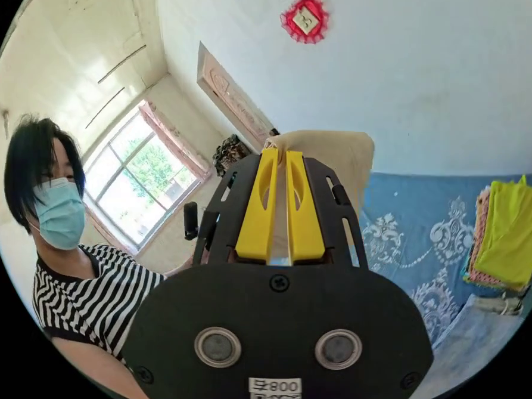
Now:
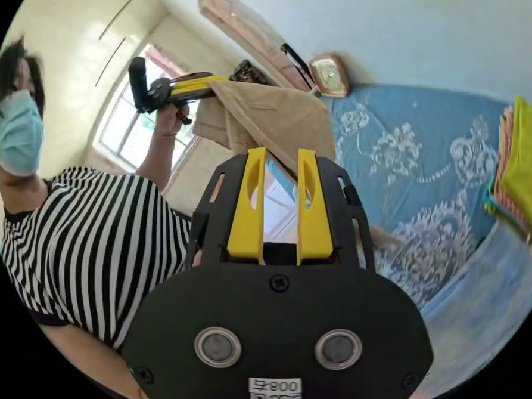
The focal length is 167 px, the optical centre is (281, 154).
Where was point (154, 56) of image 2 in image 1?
[147, 114]
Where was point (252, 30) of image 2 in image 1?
[244, 110]
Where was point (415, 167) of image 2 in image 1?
[398, 254]
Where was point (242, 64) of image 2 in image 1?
[231, 138]
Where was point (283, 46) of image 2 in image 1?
[272, 130]
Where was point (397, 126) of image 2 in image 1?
[380, 216]
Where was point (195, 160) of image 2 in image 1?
[173, 227]
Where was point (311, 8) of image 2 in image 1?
[303, 104]
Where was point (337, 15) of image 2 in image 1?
[327, 113]
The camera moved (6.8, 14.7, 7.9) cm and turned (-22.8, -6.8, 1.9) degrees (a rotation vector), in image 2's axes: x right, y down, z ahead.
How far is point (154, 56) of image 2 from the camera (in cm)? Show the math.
In image 1: (147, 114)
Lens distortion: too large to triangulate
Estimated depth ≈ 232.1 cm
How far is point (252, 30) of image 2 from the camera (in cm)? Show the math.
In image 1: (244, 110)
Lens distortion: too large to triangulate
Estimated depth ≈ 160.2 cm
